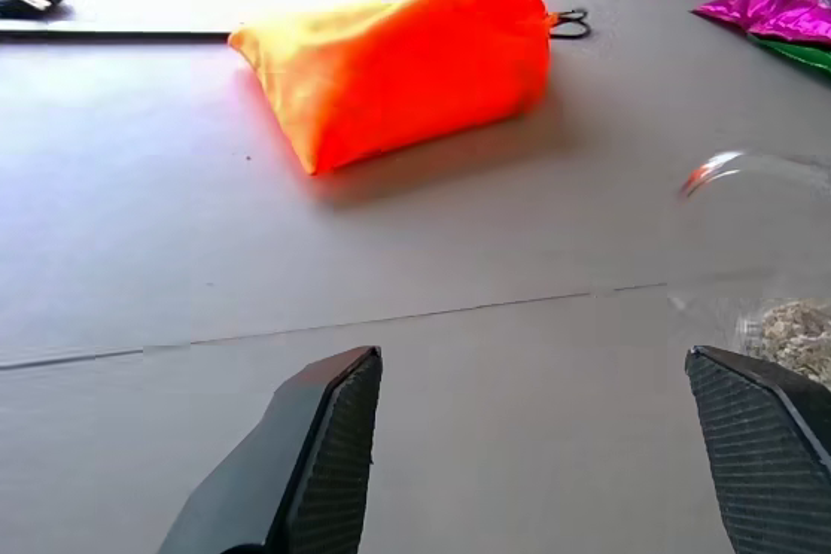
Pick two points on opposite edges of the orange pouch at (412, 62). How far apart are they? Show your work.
Real size ≈ 16.1 cm
Opposite edges: (272, 103), (556, 20)
Size in the image = sqrt((556 - 272)^2 + (103 - 20)^2) = 296 px
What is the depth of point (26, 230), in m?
0.245
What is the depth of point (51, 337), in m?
0.211
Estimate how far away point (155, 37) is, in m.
0.366
